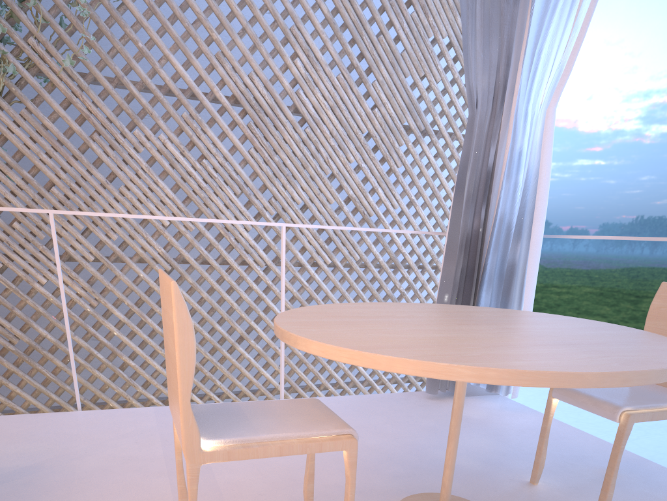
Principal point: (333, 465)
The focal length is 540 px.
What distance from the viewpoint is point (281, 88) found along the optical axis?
382 cm

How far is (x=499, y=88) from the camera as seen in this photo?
141 centimetres

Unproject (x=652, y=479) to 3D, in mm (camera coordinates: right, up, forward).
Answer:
(707, -28, 1186)

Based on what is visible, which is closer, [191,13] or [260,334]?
[260,334]

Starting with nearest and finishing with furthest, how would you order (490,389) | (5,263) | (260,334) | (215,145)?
1. (490,389)
2. (5,263)
3. (215,145)
4. (260,334)

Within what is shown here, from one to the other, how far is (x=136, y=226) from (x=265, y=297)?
0.77 metres

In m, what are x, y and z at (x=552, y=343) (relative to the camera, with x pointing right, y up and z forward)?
(0.30, 0.17, 0.73)

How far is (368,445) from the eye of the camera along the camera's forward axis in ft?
4.26

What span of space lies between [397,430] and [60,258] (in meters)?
2.18

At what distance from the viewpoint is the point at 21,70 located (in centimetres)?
229

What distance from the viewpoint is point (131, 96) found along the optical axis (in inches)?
100

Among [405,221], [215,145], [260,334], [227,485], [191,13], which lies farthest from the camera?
[405,221]

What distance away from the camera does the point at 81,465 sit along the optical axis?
43.8 inches

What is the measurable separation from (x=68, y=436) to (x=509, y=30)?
4.88ft

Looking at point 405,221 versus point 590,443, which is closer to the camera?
point 590,443

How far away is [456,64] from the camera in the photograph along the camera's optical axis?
417 cm

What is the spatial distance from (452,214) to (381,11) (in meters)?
2.25

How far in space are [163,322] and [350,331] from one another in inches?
10.1

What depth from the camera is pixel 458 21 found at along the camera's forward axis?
10.00 ft

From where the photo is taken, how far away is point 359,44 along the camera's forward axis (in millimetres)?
2855

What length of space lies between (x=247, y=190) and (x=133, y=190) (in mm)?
589

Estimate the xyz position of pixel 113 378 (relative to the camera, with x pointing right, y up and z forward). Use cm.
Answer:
(-122, 49, 297)

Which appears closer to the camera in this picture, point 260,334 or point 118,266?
point 260,334
